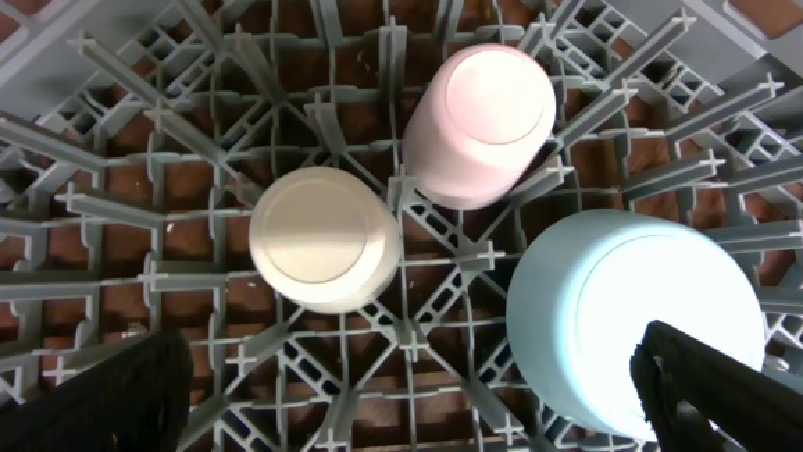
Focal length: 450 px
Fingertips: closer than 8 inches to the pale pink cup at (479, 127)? Yes.
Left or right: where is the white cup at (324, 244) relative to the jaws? Left.
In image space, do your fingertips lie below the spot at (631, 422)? No.
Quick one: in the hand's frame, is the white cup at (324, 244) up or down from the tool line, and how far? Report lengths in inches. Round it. Down: 1 inch.
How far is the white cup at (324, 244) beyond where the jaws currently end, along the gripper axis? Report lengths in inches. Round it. Around 4 inches.
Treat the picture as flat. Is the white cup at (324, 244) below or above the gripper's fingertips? In the picture, the white cup at (324, 244) is above the gripper's fingertips.
